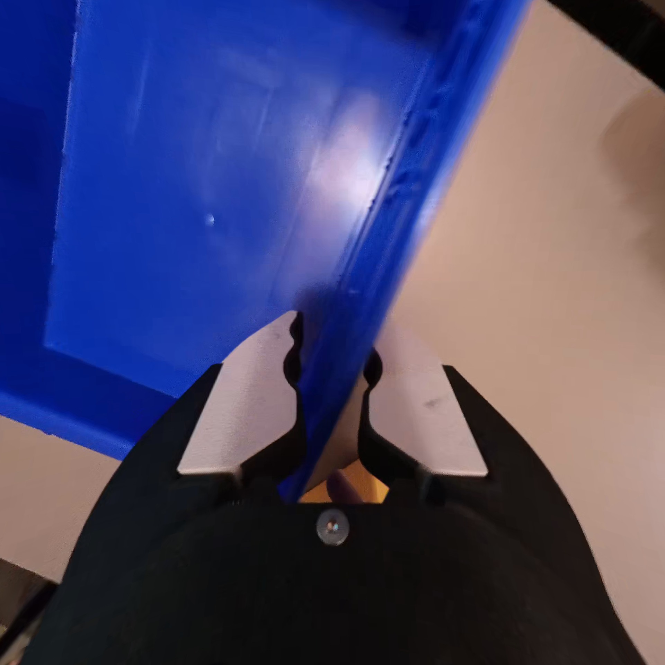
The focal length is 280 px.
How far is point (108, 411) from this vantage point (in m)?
0.180

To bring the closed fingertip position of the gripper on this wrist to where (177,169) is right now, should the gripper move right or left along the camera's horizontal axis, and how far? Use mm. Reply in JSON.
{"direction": "left", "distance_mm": 93}

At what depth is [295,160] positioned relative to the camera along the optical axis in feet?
0.531

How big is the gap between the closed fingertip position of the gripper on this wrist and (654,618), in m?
0.394

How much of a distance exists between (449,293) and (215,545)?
17.3 cm

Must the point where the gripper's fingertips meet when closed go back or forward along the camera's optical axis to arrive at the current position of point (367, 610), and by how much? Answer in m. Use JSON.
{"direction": "back", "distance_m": 0.104}

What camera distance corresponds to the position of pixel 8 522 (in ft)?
0.864

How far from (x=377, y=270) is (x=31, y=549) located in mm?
424

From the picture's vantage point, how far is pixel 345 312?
134 millimetres

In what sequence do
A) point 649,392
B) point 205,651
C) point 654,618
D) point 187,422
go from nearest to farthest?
point 205,651 < point 187,422 < point 649,392 < point 654,618

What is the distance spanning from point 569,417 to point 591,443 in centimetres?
2.9

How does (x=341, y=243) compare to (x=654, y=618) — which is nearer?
(x=341, y=243)

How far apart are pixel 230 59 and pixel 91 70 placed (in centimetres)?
8.0

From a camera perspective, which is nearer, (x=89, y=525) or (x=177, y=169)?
(x=89, y=525)

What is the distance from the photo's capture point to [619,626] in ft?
0.138

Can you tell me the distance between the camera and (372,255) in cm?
11.7

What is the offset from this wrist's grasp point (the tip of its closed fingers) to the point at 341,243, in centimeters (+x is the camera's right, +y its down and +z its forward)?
(0.5, -4.7, 2.8)

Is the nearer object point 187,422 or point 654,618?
point 187,422

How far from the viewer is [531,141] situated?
15.3cm

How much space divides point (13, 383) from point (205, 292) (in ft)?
0.405

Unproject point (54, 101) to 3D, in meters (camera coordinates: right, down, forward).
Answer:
(-0.150, -0.125, 0.151)

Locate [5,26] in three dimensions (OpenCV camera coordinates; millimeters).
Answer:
(-142, -133, 122)

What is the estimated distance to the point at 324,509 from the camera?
52 mm

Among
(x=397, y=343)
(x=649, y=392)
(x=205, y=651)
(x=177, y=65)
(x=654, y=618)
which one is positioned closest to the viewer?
(x=205, y=651)

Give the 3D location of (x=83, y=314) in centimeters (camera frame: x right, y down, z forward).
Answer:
(-17.5, -1.3, 19.7)

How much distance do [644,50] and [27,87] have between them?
30.9 cm

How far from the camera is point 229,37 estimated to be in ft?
0.482
